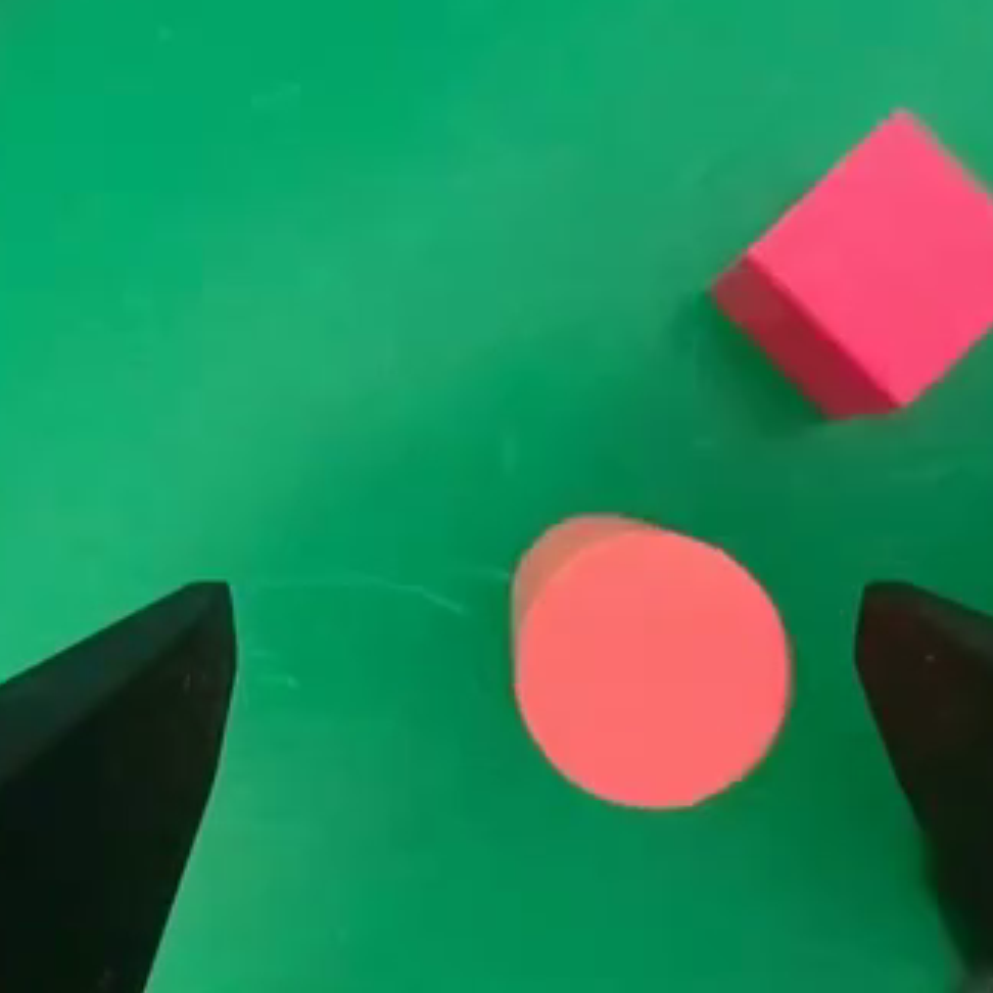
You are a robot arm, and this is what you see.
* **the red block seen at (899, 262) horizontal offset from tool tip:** Right: 0.052 m.
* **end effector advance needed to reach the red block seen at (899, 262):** 0.043 m.
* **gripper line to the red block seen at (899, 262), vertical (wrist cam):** Up: 0.034 m.
